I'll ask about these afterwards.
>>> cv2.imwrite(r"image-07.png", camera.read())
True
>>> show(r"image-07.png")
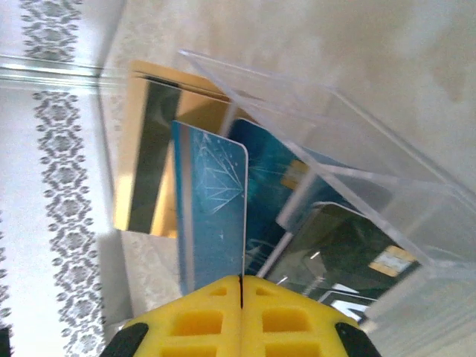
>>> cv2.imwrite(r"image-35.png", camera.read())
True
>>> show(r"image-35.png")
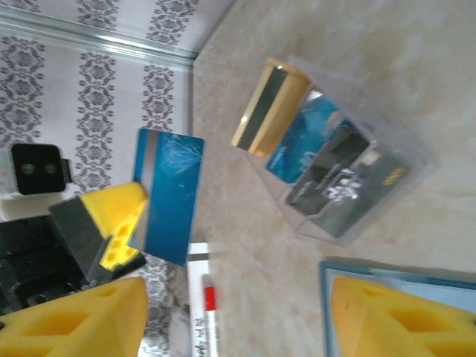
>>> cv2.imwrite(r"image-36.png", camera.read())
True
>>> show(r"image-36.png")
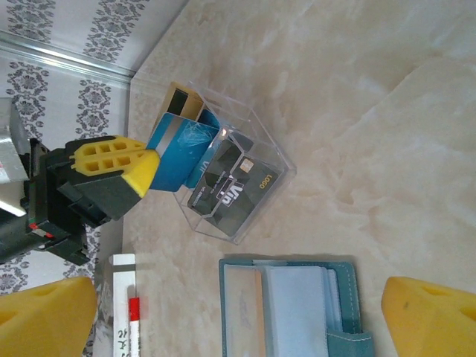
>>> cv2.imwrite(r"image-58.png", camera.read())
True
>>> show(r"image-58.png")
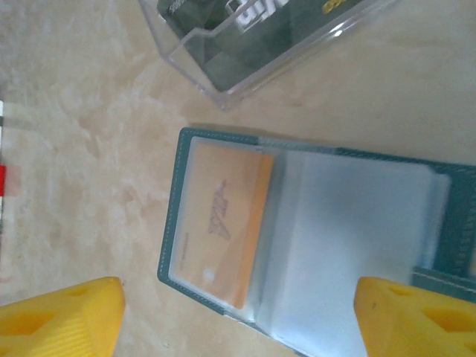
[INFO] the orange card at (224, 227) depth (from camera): 16.6 centimeters
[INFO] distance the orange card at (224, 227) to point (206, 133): 5.8 centimeters
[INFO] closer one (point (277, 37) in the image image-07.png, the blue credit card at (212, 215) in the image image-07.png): The blue credit card at (212, 215) in the image image-07.png
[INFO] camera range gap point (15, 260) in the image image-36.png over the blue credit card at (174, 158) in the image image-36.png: 32.0 centimeters
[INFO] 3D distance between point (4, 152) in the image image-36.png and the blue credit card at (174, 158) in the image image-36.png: 12.1 centimeters
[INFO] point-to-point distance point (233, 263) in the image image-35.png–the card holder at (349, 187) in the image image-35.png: 27.5 centimeters
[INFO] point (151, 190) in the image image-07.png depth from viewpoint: 13.9 centimeters
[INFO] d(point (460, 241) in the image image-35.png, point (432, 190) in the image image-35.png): 3.4 centimeters
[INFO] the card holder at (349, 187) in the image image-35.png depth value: 21.9 centimeters
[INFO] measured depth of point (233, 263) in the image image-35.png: 44.9 centimeters
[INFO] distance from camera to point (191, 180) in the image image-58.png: 18.3 centimeters
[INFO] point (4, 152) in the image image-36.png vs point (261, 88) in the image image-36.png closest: Point (4, 152) in the image image-36.png
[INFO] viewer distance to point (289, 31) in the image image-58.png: 14.4 centimeters
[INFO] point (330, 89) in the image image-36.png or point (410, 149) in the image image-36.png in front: Point (410, 149) in the image image-36.png
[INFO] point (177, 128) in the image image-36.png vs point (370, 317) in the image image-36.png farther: Point (177, 128) in the image image-36.png
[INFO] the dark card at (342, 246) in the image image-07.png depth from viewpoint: 8.4 centimeters
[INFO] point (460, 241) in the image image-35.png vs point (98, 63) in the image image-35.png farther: Point (98, 63) in the image image-35.png
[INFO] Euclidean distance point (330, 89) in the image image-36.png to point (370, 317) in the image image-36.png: 15.8 centimeters
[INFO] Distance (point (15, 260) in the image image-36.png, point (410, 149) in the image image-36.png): 70.7 centimeters
